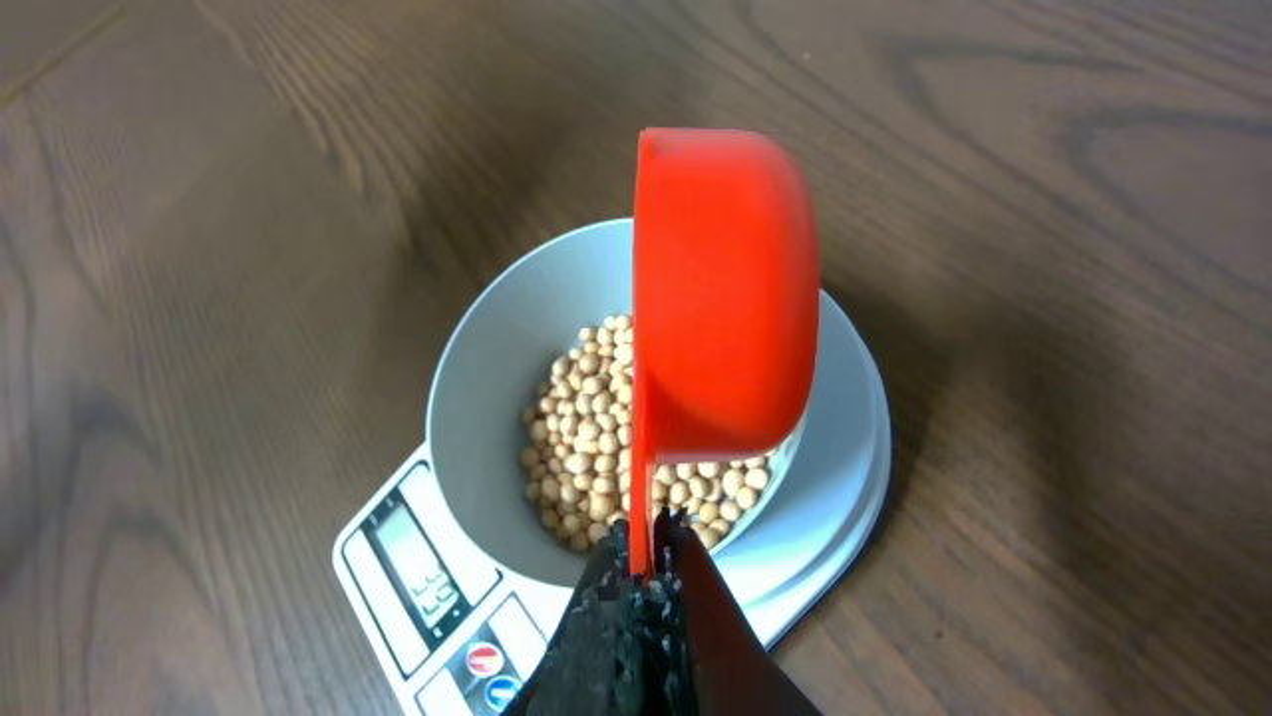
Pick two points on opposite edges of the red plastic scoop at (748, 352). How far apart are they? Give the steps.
Real size ≈ 2.8 cm
Opposite edges: (635, 351), (813, 353)
Size in the image = √((813 − 635)² + (353 − 351)²) = 178 px
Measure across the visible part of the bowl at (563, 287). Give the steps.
Real size ≈ 10.5 cm
Opposite edges: (492, 558), (550, 241)
Size in the image = √((550 − 492)² + (558 − 241)²) = 322 px
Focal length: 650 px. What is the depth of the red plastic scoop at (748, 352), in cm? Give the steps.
Distance = focal length × real size / size in the image = 650 × 2.8 / 178 = 10.2 cm
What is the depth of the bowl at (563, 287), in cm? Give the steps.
Distance = focal length × real size / size in the image = 650 × 10.5 / 322 = 21.2 cm
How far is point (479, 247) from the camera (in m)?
0.353
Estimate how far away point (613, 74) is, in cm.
38.3
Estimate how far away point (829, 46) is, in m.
0.340
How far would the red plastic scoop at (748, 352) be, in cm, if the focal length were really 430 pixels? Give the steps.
Distance = focal length × real size / size in the image = 430 × 2.8 / 178 = 6.8 cm
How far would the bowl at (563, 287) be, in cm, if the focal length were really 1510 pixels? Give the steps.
Distance = focal length × real size / size in the image = 1510 × 10.5 / 322 = 49.2 cm
